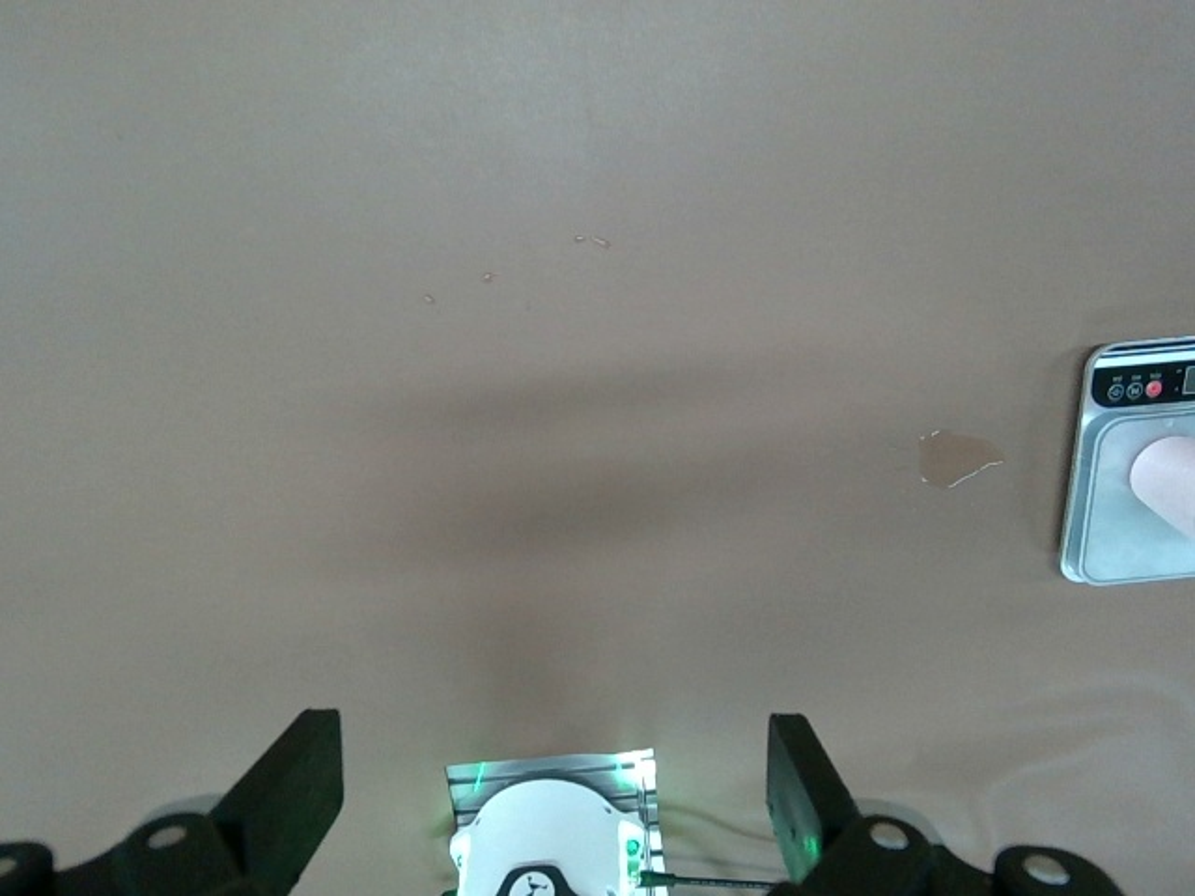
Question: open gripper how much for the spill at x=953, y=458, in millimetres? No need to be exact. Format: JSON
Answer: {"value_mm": 54}

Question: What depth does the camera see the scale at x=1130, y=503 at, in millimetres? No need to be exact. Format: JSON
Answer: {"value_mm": 569}

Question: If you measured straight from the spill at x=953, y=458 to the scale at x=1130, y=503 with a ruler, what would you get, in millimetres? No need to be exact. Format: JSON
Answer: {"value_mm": 140}

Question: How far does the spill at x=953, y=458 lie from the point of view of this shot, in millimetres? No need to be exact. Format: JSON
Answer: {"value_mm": 584}

